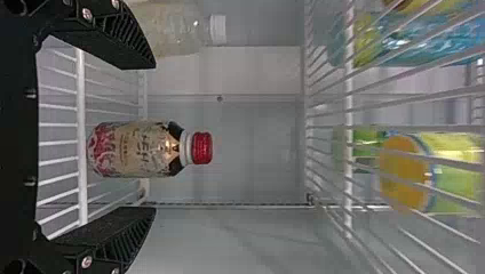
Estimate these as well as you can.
I need the width of the red cap. Use inches. Answer: 1 inch
How far from the camera would you say the red cap is? Use inches. Answer: 11 inches
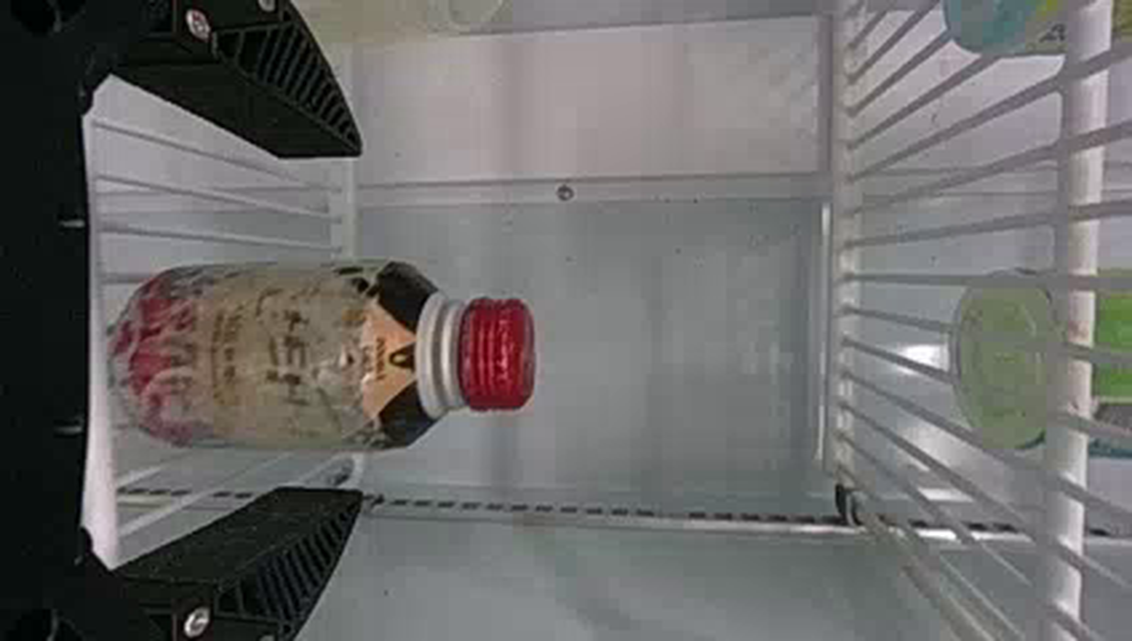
How far from the camera would you say the bottle at pixel (276, 356) is? Use inches. Answer: 7 inches
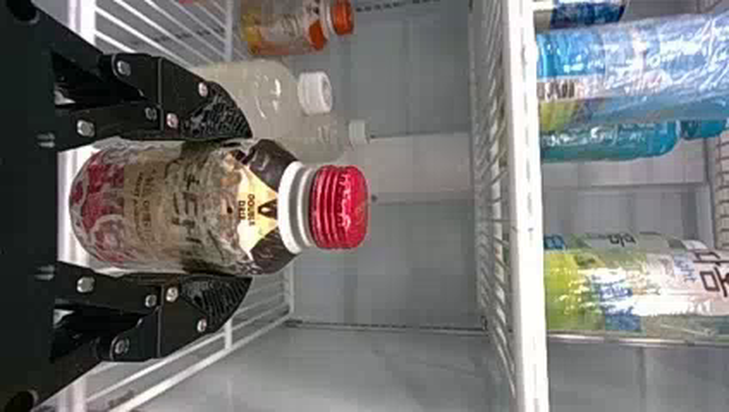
How far from the camera would you say the red cap at pixel (337, 206) is? Use inches. Answer: 6 inches
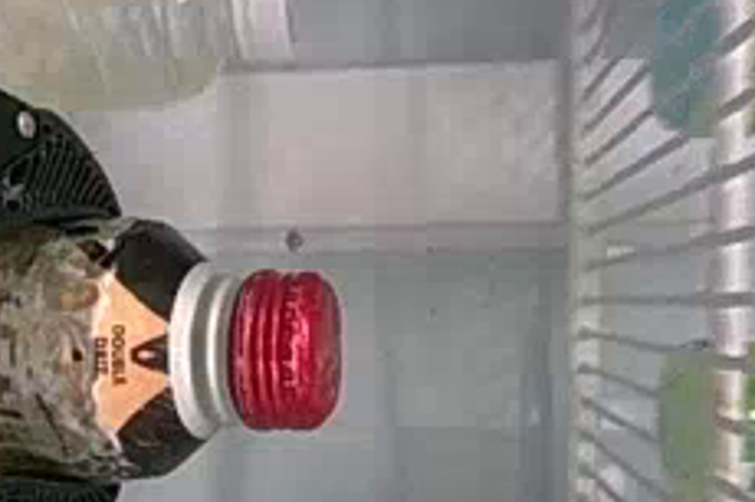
How far from the camera would you say the red cap is? Use inches. Answer: 6 inches
